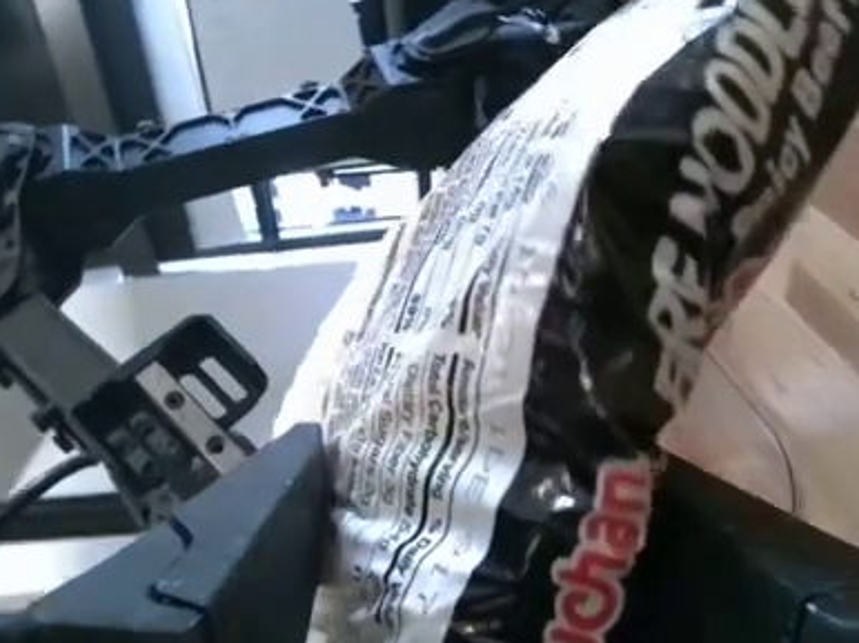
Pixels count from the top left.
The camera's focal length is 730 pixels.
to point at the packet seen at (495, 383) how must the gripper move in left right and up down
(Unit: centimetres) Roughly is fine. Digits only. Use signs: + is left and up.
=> [0, 2]
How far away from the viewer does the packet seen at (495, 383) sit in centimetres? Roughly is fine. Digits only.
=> 8
